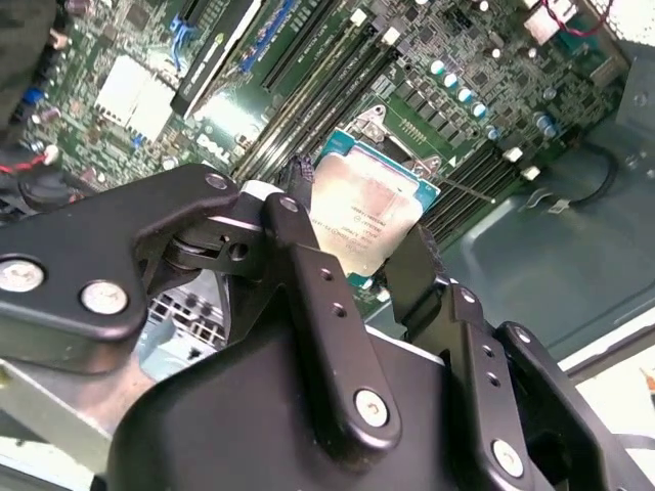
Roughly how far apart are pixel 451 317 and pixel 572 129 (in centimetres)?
23.8

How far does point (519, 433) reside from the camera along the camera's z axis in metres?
0.075

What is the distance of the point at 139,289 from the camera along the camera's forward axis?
67 mm

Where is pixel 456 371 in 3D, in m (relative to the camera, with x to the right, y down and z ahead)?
(0.028, 0.028, 0.088)

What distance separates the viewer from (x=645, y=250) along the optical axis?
19.3cm

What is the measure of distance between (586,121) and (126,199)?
30.1 centimetres

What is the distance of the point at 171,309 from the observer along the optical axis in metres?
0.375

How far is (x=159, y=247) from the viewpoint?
8.8 centimetres

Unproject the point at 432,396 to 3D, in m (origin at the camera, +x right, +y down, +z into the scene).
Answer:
(0.021, 0.031, 0.082)

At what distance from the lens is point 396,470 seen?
0.063 m

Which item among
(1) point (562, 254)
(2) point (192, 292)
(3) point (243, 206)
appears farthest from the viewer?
(2) point (192, 292)

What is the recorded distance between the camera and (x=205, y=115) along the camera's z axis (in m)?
0.282

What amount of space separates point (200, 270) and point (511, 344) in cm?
8.5

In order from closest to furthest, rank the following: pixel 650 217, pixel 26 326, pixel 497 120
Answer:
pixel 26 326 < pixel 650 217 < pixel 497 120

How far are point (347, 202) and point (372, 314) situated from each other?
0.783ft

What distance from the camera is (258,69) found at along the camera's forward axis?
0.869ft

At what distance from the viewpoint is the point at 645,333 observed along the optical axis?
175 mm

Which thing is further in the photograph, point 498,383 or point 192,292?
point 192,292

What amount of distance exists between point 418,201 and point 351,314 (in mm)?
78

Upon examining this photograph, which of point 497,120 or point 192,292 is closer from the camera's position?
point 497,120

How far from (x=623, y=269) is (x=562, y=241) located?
51 millimetres

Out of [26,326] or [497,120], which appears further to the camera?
[497,120]

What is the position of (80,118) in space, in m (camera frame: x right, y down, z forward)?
(-0.175, -0.089, 0.286)
